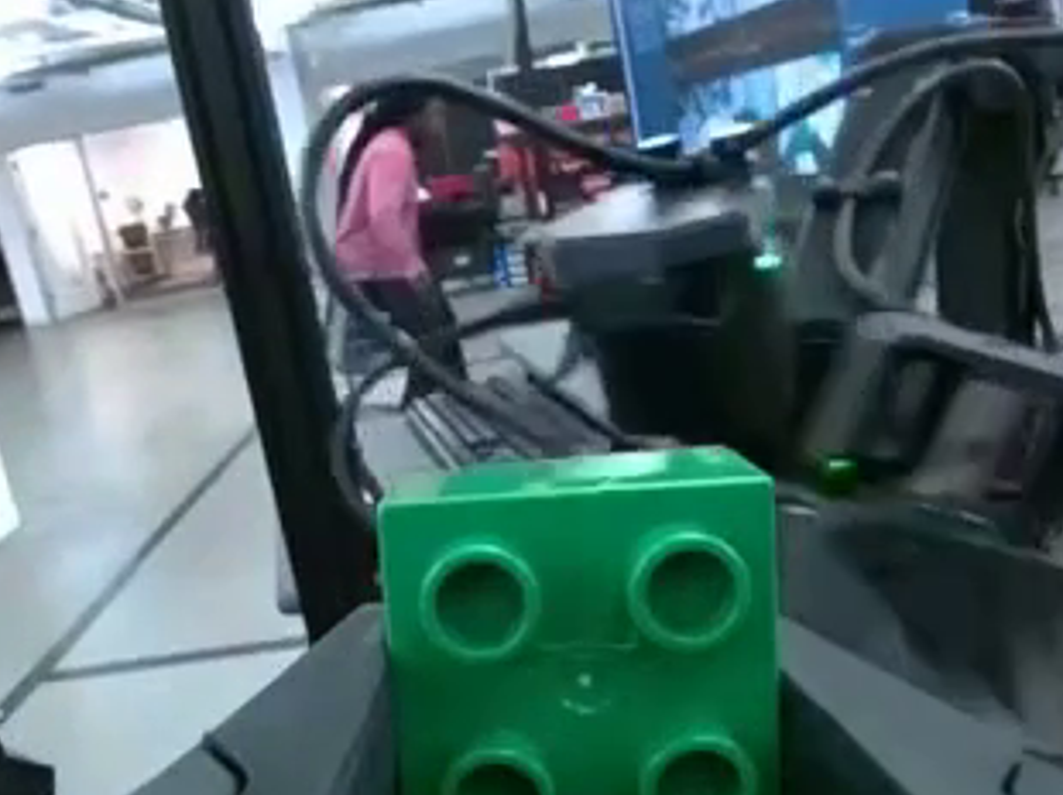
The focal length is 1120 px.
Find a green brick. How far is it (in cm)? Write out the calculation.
Pixel: (577, 567)
Opposite edges: (394, 674), (773, 646)
Size in the image = √((773 - 394)² + (674 - 646)²) = 380 px
Real size ≈ 3.1 cm
Distance = focal length × real size / size in the image = 1120 × 3.1 / 380 = 9.1 cm
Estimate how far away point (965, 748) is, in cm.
7.5
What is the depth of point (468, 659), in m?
0.09
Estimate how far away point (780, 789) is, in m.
0.09
